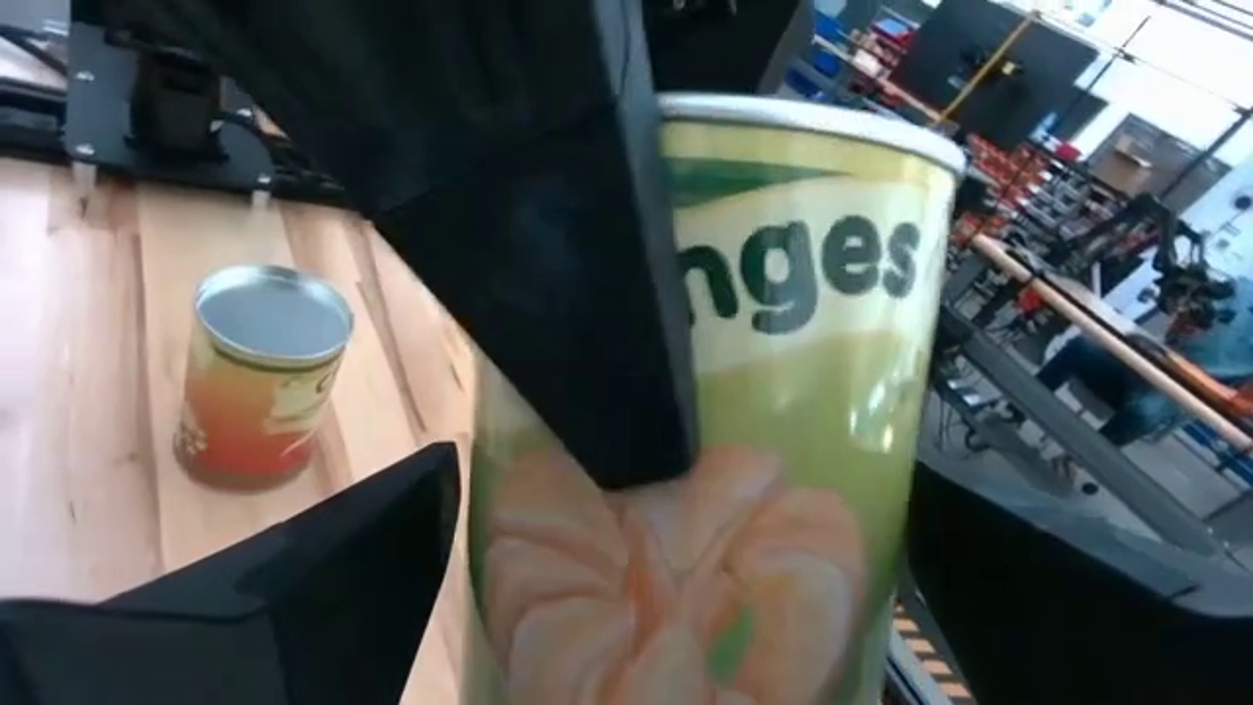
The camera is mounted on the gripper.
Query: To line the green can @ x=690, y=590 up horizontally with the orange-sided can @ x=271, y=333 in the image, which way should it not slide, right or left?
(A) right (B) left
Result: (A)
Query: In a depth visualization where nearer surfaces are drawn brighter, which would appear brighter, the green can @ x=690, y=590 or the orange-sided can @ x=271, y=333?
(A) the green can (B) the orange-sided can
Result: (A)
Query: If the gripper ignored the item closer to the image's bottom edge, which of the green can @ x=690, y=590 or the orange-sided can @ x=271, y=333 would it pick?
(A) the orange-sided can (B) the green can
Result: (A)
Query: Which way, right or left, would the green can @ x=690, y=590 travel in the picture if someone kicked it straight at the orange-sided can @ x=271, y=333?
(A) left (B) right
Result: (A)
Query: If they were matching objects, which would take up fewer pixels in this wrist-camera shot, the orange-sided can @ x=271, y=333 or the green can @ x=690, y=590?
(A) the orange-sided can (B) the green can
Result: (A)
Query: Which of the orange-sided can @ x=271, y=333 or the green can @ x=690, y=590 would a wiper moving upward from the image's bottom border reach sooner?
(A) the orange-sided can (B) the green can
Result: (B)
